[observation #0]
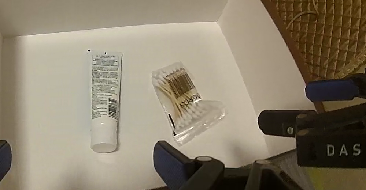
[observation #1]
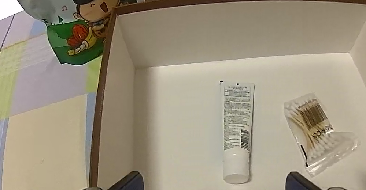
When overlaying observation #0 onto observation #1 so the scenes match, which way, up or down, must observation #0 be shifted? down
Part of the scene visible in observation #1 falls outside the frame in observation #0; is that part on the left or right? left
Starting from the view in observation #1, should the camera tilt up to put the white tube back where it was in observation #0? no
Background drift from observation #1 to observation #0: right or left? left
